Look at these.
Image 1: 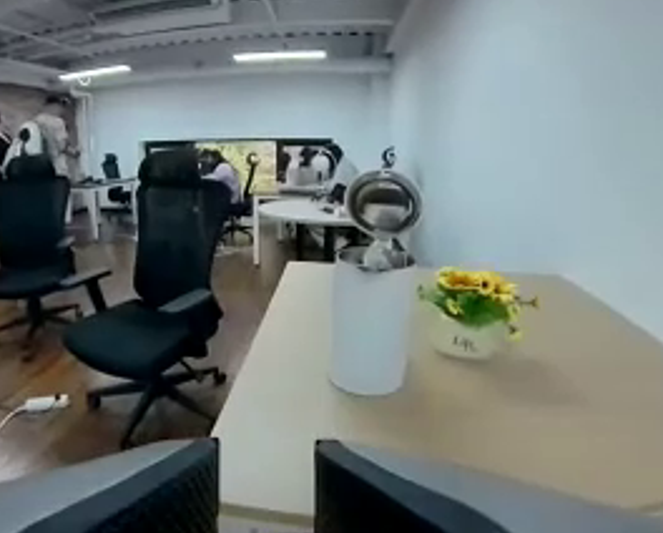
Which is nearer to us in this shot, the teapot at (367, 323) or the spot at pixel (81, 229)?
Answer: teapot at (367, 323)
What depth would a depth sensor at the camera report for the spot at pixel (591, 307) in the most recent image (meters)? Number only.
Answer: 1.050
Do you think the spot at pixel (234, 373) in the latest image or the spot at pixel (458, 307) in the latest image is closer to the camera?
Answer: spot at pixel (458, 307) in the latest image
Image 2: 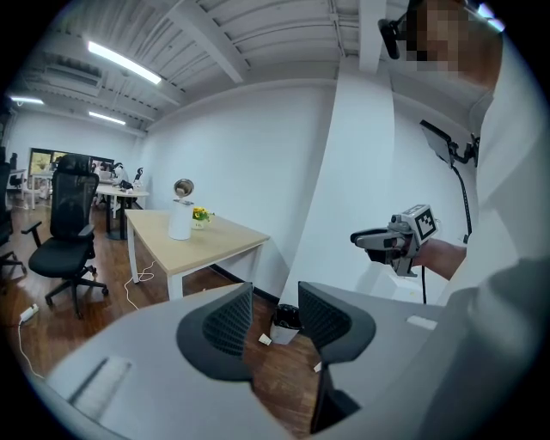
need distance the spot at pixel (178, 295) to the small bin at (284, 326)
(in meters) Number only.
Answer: 0.763
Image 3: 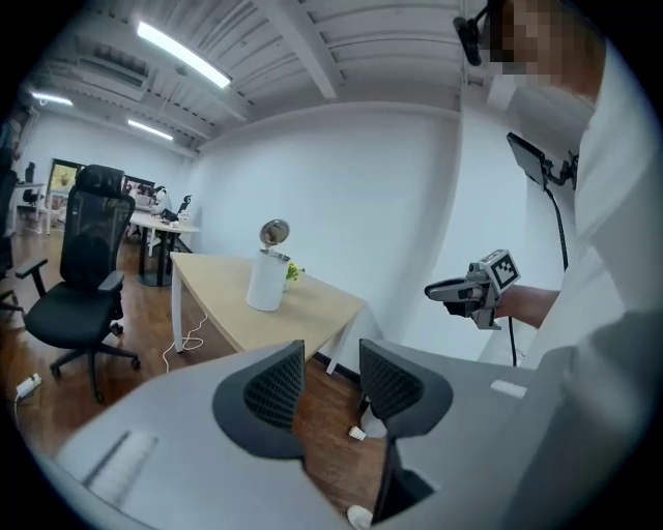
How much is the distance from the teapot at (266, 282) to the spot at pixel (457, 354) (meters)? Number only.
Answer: 1.180
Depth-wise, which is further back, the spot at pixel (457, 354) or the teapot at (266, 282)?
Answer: spot at pixel (457, 354)
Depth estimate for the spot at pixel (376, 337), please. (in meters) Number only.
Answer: 1.197
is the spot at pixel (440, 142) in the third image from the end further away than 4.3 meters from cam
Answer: no
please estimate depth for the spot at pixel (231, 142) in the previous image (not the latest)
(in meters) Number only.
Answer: 1.529
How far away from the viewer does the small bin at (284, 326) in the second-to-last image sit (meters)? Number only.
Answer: 0.808
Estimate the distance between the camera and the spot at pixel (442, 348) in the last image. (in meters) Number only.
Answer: 0.794
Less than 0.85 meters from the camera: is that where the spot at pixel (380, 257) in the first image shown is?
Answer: yes
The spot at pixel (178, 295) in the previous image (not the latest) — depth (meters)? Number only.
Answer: 0.474
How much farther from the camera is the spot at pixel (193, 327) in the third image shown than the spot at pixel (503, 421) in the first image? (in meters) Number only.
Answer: 0.535
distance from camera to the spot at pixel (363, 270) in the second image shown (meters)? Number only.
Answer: 0.846
